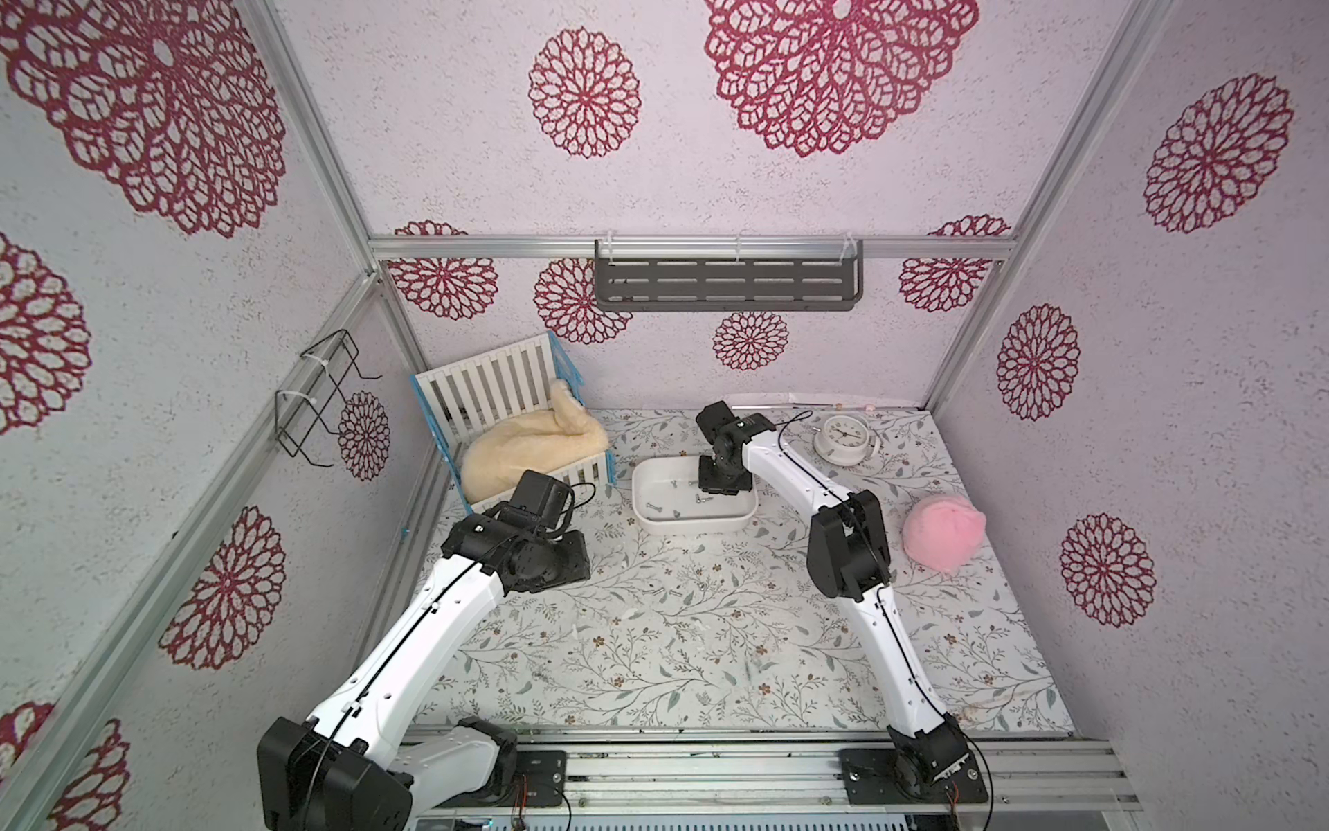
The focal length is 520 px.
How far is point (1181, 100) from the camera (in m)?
0.67
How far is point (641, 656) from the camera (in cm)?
87.2
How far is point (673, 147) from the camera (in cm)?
84.3
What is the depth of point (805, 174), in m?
0.88
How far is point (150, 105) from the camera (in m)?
0.56
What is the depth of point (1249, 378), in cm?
59.5
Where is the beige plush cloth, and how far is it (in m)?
(501, 451), 1.036 m
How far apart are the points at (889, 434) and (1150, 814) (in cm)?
74.8
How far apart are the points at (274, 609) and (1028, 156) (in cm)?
137.3
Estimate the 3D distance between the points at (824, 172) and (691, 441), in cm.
58.0
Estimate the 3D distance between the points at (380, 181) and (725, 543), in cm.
88.6
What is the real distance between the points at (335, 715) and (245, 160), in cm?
72.8
